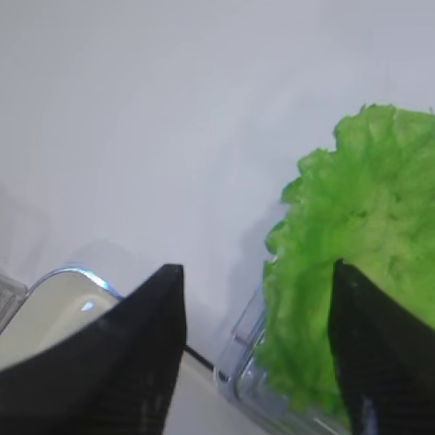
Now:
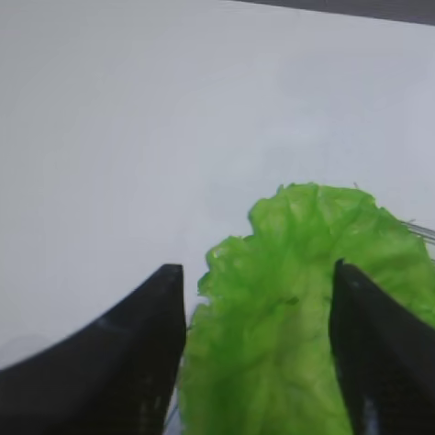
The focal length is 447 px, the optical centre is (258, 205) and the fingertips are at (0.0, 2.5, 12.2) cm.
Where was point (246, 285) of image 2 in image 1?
[327, 194]
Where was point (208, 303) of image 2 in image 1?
[300, 204]
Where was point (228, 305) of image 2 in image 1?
[314, 209]
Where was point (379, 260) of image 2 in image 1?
out of view
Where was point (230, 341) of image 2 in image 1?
[311, 242]
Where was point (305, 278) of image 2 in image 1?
[375, 194]
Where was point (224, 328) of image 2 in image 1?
[308, 228]
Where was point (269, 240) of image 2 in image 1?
[349, 156]
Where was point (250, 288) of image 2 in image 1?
[331, 197]
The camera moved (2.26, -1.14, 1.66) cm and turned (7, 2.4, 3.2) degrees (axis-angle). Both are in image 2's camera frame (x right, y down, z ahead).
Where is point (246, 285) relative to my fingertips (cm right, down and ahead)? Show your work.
In image 1: (327, 194)
Lens distortion: small
Without the rotation = (327, 194) rotated by (-7, -2.4, -3.2) degrees = (309, 245)
Shift in x = 309 − 246 = 63 px
Pixels from centre = 309 − 258 = 51 px
Depth = (focal length × move right − pixels from centre × move ahead) / shift = (447 × 2.26 − 51 × 1.66) / 63 = (1010.22 − 84.66) / 63 = 925.56 / 63 = 14.7 cm
Right of the camera = (x − centre x) × depth / focal length = (246 − 258) × 14.7 / 447 = -0.4 cm
Down from the camera = (y − centre y) × depth / focal length = (285 − 205) × 14.7 / 447 = 2.6 cm
Offset = (right, down, depth) − fingertips = (-0.4, 2.6, 14.7) − (0.0, 2.5, 12.2) = (-0.4, 0.1, 2.5) cm
Between the fingers? no
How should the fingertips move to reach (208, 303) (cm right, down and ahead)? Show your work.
In image 1: (300, 204)
Lens distortion: small
Without the rotation = (300, 204) rotated by (-7, -2.4, -3.2) degrees = (283, 257)
Shift in x = 283 − 208 = 75 px
Pixels from centre = 283 − 258 = 25 px
Depth = (focal length × move right − pixels from centre × move ahead) / shift = (447 × 2.26 − 25 × 1.66) / 75 = (1010.22 − 41.5) / 75 = 968.72 / 75 = 12.9 cm
Right of the camera = (x − centre x) × depth / focal length = (208 − 258) × 12.9 / 447 = -1.4 cm
Down from the camera = (y − centre y) × depth / focal length = (303 − 205) × 12.9 / 447 = 2.8 cm
Offset = (right, down, depth) − fingertips = (-1.4, 2.8, 12.9) − (0.0, 2.5, 12.2) = (-1.4, 0.3, 0.7) cm
Between the fingers? maybe
